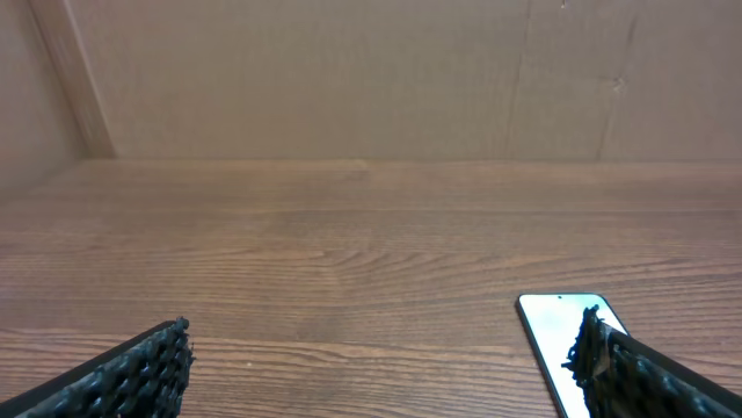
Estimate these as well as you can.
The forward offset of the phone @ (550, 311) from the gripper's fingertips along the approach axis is 176 millimetres.
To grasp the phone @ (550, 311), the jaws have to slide right.
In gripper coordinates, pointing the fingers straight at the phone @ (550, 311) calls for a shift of 151 millimetres to the right and 144 millimetres down.
